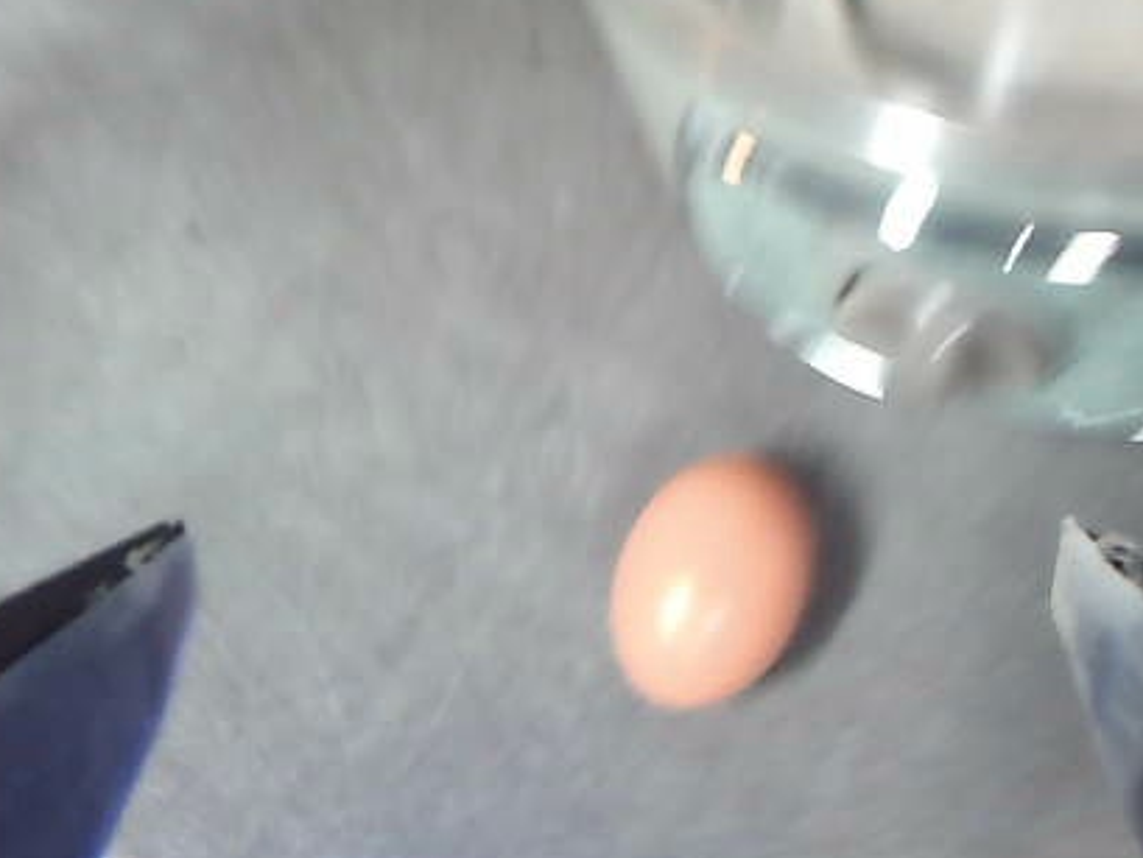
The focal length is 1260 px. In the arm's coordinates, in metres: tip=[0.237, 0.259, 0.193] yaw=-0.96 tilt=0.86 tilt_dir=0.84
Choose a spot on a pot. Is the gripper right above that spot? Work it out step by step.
Pot: pixel (1080, 347)
Where the gripper would land: (840, 761)
Error right in the image ≈ 0.056 m
Error up in the image ≈ 0.059 m
Image right, in the arm's axes = (cos(yaw), sin(yaw)) = (cos(-0.96), sin(-0.96)) = (0.574, -0.819)
Image up, in the arm's axes = (-sin(yaw), cos(yaw)) = (0.819, 0.574)
Move = error right × image right + error up × image up = 0.056 × (0.574, -0.819) + 0.059 × (0.819, 0.574) = (0.080, -0.012) m
Target = tip + move = (0.237, 0.259) + (0.080, -0.012) = (0.317, 0.247) m
Distance to move = √(0.080² + (-0.012)²) = 0.081 m
Lined up (within 0.02 m)? 0.081 ≥ 0.02, so no
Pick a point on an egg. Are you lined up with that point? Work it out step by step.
Egg: pixel (716, 582)
Where the gripper would land: (840, 761)
Error right in the image ≈ -0.021 m
Error up in the image ≈ 0.033 m
Image right, in the arm's axes = (cos(yaw), sin(yaw)) = (cos(-0.96), sin(-0.96)) = (0.574, -0.819)
Image up, in the arm's axes = (-sin(yaw), cos(yaw)) = (0.819, 0.574)
Move = error right × image right + error up × image up = -0.021 × (0.574, -0.819) + 0.033 × (0.819, 0.574) = (0.015, 0.036) m
Target = tip + move = (0.237, 0.259) + (0.015, 0.036) = (0.252, 0.295) m
Distance to move = √(0.015² + 0.036²) = 0.039 m
Lined up (within 0.02 m)? 0.039 ≥ 0.02, so no
